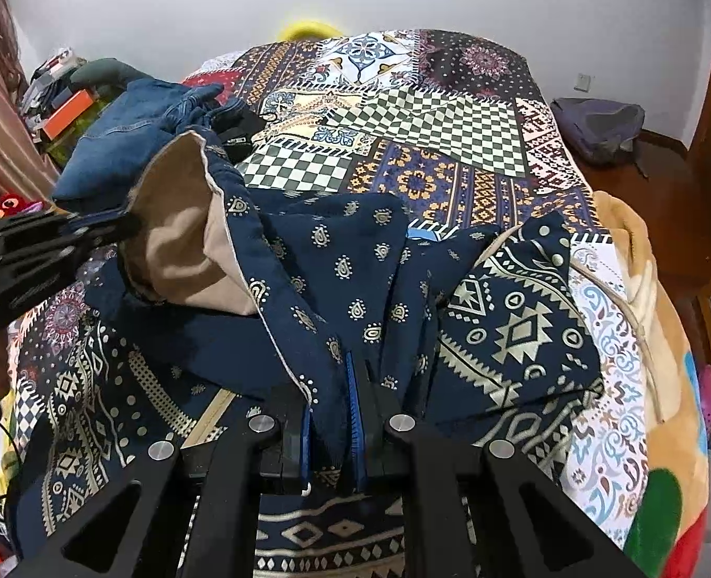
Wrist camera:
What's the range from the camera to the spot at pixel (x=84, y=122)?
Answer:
approximately 915 mm
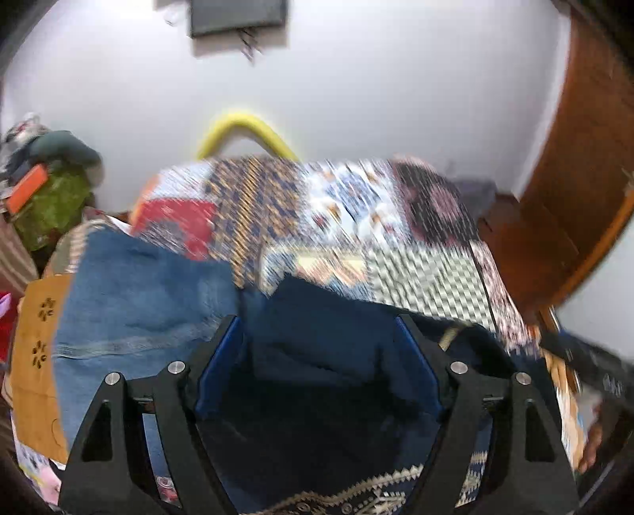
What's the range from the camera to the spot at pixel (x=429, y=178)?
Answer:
approximately 523 mm
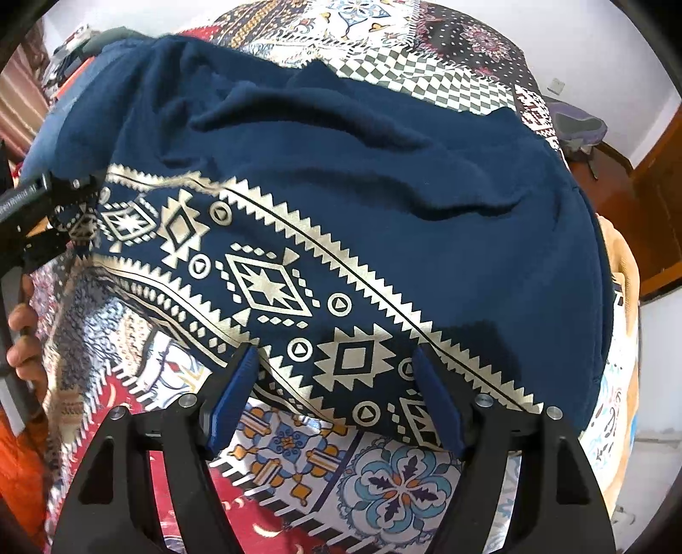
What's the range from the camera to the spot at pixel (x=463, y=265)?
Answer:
approximately 116 mm
